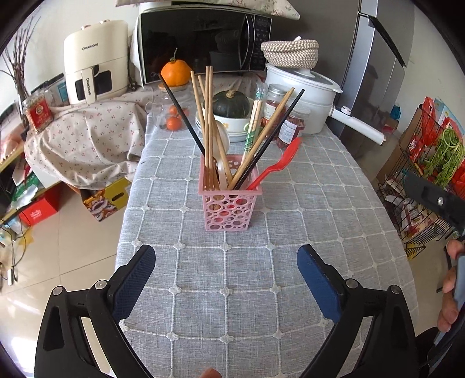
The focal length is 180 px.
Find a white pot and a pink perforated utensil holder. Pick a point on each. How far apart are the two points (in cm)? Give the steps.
White pot: at (320, 92), depth ≈ 36.4 cm
Pink perforated utensil holder: at (228, 210), depth ≈ 24.3 cm
Gap across the image ≈ 37.9 cm
Depth gap = 36.4 − 24.3 = 12.1 cm
Total distance = √(gap across the image² + depth gap²) = √(37.9² + 12.1²) = 39.8 cm
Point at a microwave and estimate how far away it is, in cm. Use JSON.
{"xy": [210, 44], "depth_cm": 41.5}
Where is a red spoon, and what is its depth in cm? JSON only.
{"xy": [291, 150], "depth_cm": 17.8}
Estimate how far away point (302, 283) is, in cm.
23.3
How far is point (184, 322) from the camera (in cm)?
19.0
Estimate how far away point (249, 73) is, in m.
0.601
